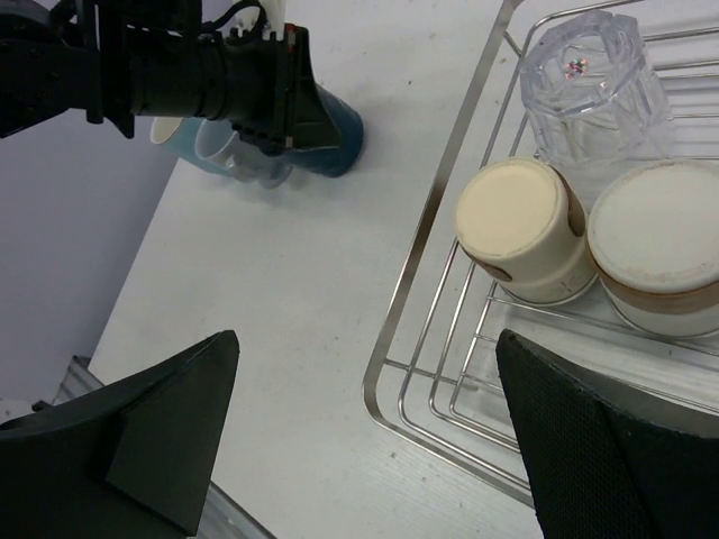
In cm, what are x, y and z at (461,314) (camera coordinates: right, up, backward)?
(7.6, -3.1, -36.2)

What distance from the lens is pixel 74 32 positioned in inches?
10.59

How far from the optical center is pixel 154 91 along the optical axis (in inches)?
11.85

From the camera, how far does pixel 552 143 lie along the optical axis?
0.270 metres

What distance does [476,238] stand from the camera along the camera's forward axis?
0.250m

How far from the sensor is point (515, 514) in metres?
0.293

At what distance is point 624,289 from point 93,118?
1.071ft

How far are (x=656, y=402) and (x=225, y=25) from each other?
38.4cm

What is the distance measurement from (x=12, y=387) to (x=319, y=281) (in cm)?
57.5

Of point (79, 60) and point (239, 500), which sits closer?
point (79, 60)

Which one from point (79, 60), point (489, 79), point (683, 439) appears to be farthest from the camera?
point (489, 79)

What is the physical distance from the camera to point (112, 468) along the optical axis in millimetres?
76

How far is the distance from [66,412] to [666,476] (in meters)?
0.098

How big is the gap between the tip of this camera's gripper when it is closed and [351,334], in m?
0.275

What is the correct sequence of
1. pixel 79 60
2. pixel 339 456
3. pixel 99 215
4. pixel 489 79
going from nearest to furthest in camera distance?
pixel 79 60
pixel 339 456
pixel 489 79
pixel 99 215

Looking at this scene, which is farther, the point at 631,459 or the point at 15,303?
the point at 15,303

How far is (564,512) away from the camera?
98 millimetres

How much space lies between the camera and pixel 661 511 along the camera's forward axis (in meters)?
0.066

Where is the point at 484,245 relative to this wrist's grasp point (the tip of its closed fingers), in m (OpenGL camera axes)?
(0.066, 0.035, -0.096)

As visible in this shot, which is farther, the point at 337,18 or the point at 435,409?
the point at 337,18

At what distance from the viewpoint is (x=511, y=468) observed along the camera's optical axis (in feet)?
0.997

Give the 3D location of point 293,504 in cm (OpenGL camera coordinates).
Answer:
(-6.8, -20.7, -39.8)

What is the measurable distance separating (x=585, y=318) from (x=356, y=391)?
7.87 inches

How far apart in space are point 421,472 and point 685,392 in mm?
187

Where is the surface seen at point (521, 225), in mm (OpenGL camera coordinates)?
(82, 28, -236)

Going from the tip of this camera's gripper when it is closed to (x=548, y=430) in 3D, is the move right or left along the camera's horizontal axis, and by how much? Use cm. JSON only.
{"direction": "right", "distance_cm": 4.5}

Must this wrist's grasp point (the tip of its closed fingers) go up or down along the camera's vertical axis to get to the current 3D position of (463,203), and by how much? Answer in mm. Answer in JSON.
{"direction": "up", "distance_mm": 61}
